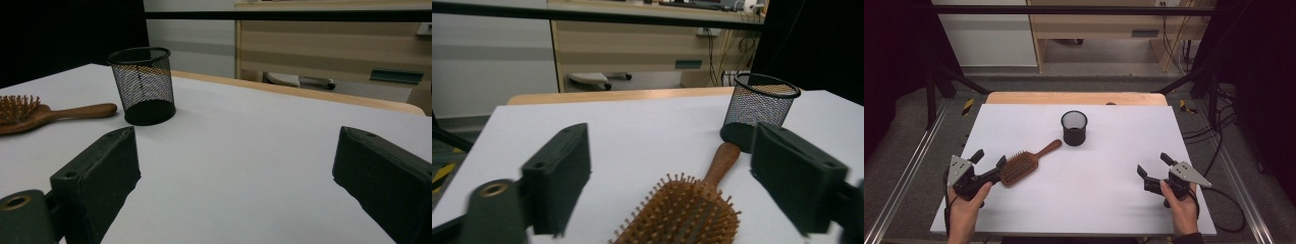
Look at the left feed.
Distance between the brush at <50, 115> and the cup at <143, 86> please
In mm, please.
167 mm

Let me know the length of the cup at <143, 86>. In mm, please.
125 mm

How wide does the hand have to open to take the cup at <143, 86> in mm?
76 mm

